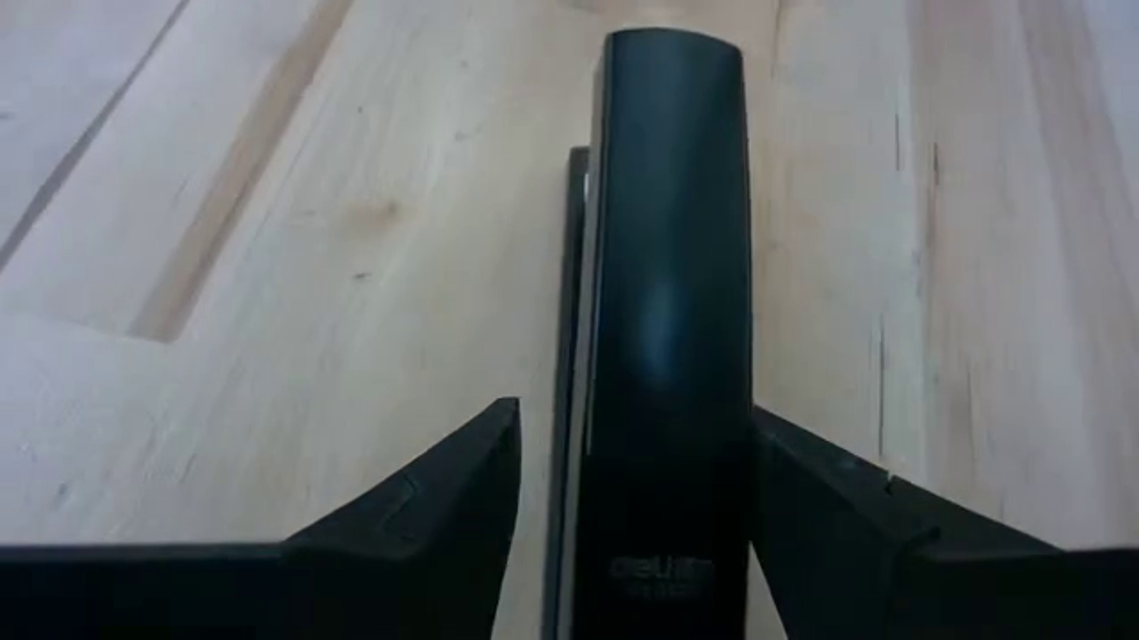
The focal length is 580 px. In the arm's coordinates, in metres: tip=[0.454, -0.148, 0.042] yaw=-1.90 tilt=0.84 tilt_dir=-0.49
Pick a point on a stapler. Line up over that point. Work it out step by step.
Stapler: pixel (668, 320)
Where the gripper would land: (627, 426)
Error right in the image ≈ 0.002 m
Error up in the image ≈ 0.011 m
Image right, in the arm's axes = (cos(yaw), sin(yaw)) = (cos(-1.90), sin(-1.90)) = (-0.323, -0.946)
Image up, in the arm's axes = (-sin(yaw), cos(yaw)) = (0.946, -0.323)
Move = error right × image right + error up × image up = 0.002 × (-0.323, -0.946) + 0.011 × (0.946, -0.323) = (0.010, -0.005) m
New position = tip + move = (0.454, -0.148) + (0.010, -0.005) = (0.464, -0.153) m
Distance to move = √(0.010² + (-0.005)²) = 0.011 m
Lined up before moving (within 0.02 m)? 0.011 < 0.02, so yes
